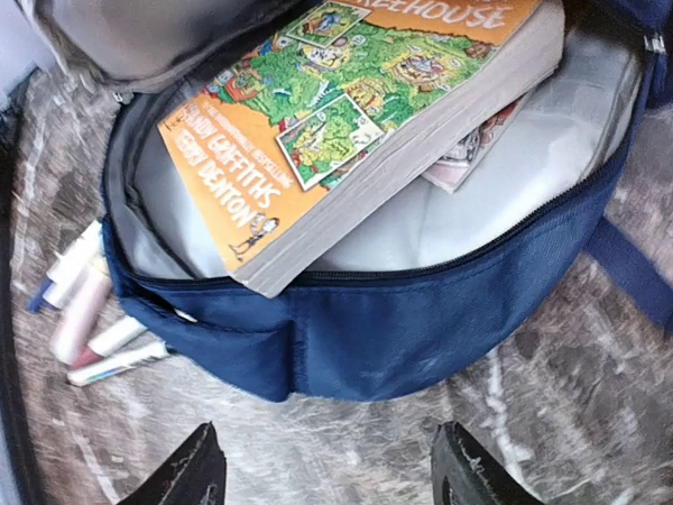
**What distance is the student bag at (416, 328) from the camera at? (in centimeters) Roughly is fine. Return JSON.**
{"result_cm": 17}

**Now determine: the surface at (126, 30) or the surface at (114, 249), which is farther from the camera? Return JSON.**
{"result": "surface at (114, 249)"}

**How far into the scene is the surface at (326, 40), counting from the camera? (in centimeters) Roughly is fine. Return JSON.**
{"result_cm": 19}

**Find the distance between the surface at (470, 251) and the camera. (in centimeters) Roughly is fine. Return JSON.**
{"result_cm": 17}

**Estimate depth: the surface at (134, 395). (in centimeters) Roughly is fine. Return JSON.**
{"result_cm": 22}

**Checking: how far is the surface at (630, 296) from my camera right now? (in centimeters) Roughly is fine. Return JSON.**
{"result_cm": 18}

